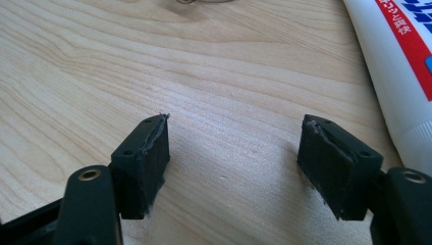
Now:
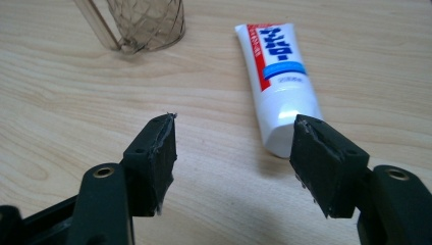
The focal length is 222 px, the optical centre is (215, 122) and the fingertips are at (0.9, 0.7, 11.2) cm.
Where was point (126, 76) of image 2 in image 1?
[177, 35]
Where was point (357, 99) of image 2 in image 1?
out of view
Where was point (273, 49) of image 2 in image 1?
[429, 25]
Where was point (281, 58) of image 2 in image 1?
out of view
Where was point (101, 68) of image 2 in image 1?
[140, 19]
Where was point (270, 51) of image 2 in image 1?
[427, 27]
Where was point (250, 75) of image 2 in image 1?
[375, 60]
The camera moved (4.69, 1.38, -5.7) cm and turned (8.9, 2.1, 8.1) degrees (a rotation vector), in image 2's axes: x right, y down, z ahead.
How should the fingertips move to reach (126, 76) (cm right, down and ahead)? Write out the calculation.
Match in image 1: (177, 35)
Lens distortion: small
Without the rotation = (177, 35) rotated by (-8.9, -2.1, -8.1) degrees = (161, 79)
Disparity in x = 161 - 126 = 35 px
Pixels from centre = 161 - 215 = -54 px
Depth = (focal length * move right - pixels from centre * move ahead) / disparity = (222 * 4.69 - (-54) * (-5.7)) / 35 = (1041.18 - 307.8) / 35 = 733.38 / 35 = 21.0 cm
Right of the camera = (x - centre x) * depth / focal length = (126 - 215) * 21.0 / 222 = -8.4 cm
Down from the camera = (y - centre y) * depth / focal length = (76 - 122) * 21.0 / 222 = -4.4 cm
Offset = (right, down, depth) - fingertips = (-8.4, -4.4, 21.0) - (0.9, 0.7, 11.2) = (-9.3, -5.1, 9.8) cm
Between the fingers? no
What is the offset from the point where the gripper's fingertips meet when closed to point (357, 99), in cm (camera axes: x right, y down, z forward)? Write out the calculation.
Match in image 1: out of view, so can't triangulate
Depth by eye ~ 17.7 cm
Right of the camera = (x - centre x) * depth / focal length = (357 - 215) * 17.7 / 222 = 11.3 cm
Down from the camera = (y - centre y) * depth / focal length = (99 - 122) * 17.7 / 222 = -1.8 cm
Offset = (right, down, depth) - fingertips = (11.3, -1.8, 17.7) - (0.9, 0.7, 11.2) = (10.4, -2.5, 6.5) cm
Between the fingers? no
